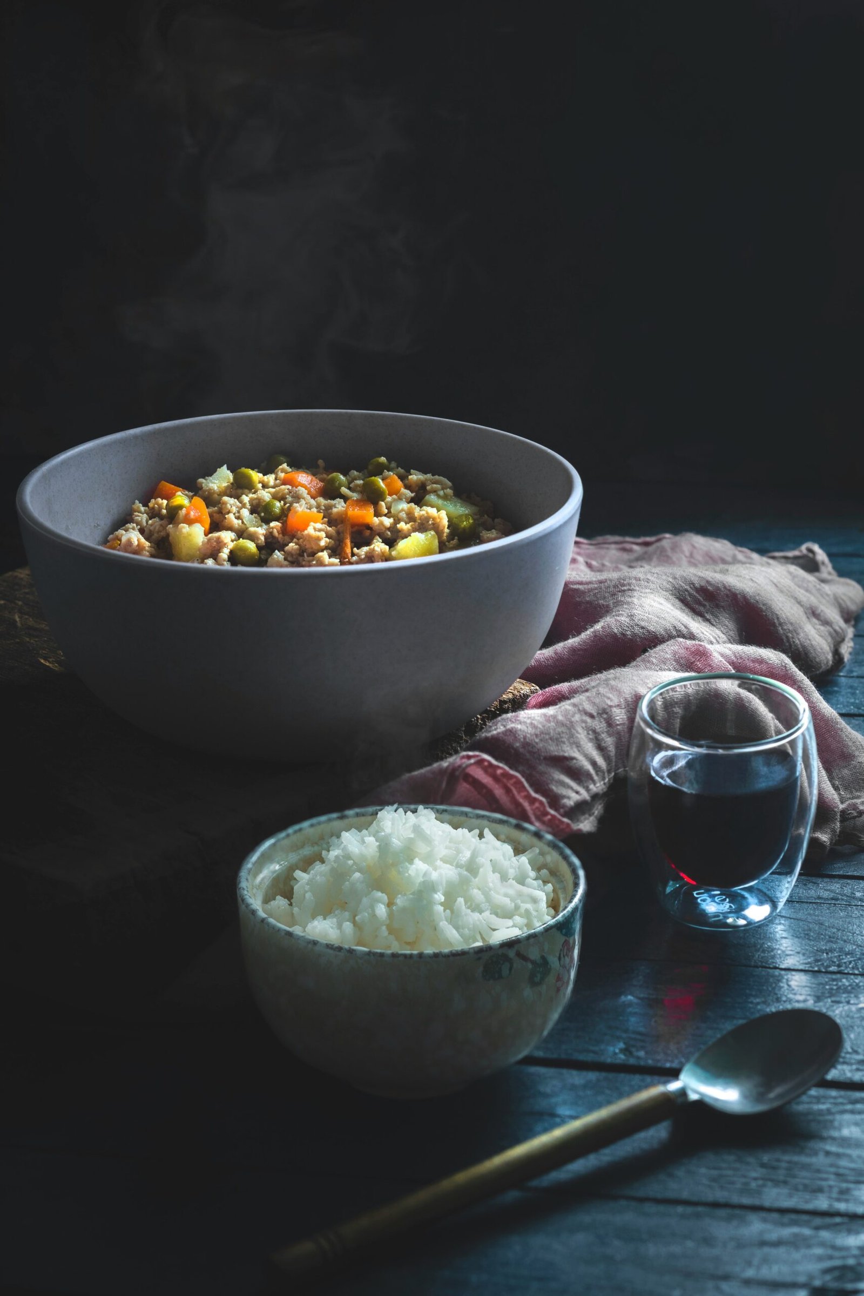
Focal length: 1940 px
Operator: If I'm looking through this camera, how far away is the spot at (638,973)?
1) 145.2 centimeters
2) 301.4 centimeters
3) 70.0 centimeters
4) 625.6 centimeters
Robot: 3)
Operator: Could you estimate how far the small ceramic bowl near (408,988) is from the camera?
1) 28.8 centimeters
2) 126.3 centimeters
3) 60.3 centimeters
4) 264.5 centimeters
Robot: 3)
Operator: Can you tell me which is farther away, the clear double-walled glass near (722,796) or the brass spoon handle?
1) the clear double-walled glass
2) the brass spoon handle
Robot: 1)
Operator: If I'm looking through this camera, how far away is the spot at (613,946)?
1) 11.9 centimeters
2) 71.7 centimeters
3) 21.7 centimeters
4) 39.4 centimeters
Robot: 2)
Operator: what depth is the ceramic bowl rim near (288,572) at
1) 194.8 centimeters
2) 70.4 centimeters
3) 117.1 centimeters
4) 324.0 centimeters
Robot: 2)
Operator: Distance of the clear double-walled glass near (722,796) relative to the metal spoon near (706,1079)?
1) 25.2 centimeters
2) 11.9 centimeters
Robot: 2)
